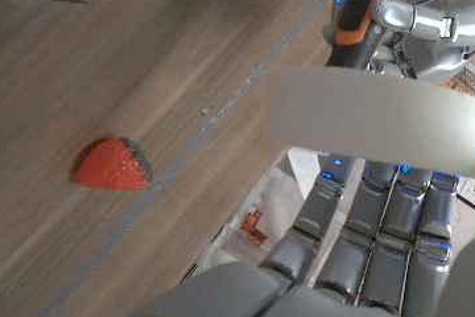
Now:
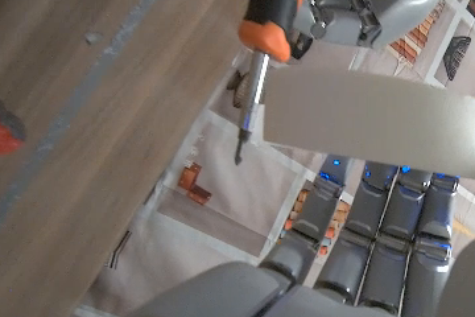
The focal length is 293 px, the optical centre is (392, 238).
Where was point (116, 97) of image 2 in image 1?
[211, 153]
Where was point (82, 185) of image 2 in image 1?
[172, 221]
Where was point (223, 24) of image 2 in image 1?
hidden
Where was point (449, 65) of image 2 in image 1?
out of view
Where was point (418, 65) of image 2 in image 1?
hidden
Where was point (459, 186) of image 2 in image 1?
out of view
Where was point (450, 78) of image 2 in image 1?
out of view
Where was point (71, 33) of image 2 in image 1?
[193, 108]
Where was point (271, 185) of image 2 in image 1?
hidden
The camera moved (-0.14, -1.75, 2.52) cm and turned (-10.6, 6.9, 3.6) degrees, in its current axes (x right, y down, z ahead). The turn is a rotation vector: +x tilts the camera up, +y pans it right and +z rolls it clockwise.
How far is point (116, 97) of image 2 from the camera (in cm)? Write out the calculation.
Same point in image 1: (211, 153)
Lens distortion: small, but non-square pixels can throw off triangulation
Depth by eye ≈ 32.2 cm
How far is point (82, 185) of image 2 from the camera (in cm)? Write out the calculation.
Same point in image 1: (172, 221)
Lens distortion: small
Without the rotation = (172, 221) rotated by (10.6, -6.9, -3.6) degrees = (102, 178)
Parallax in x = 102 - 82 = 20 px
Pixels from centre = 102 - 392 = -290 px
Depth = (focal length · move right - pixels from centre · move ahead) / parallax = (293 · (-0.14) - (-290) · 2.52) / 20 = (-41.02 - (-730.8)) / 20 = 689.78 / 20 = 34.5 cm
